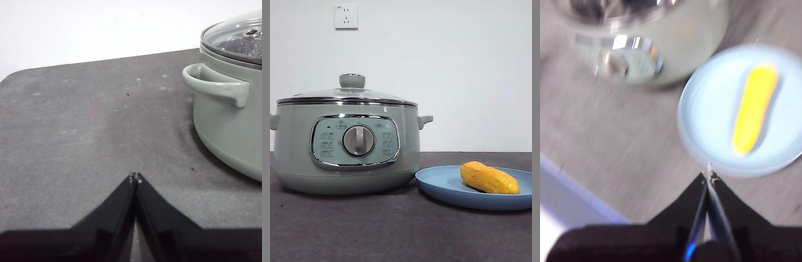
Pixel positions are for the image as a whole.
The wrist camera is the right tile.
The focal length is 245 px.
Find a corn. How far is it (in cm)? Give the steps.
Location: (754, 109)
Endpoints: (740, 105), (765, 113)
Size in the image = √((765 − 740)² + (113 − 105)²) = 26 px
Real size ≈ 3.6 cm
Distance = focal length × real size / size in the image = 245 × 3.6 / 26 = 33.9 cm
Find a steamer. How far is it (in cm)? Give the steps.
Location: (671, 39)
Endpoints: (575, 42), (719, 42)
Size in the image = 719 − 575 = 144 px
Real size ≈ 20.7 cm
Distance = focal length × real size / size in the image = 245 × 20.7 / 144 = 35.2 cm
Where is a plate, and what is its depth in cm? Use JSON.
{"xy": [704, 117], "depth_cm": 37.6}
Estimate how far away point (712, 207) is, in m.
0.103
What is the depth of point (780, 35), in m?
0.426
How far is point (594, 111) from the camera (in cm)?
41.7
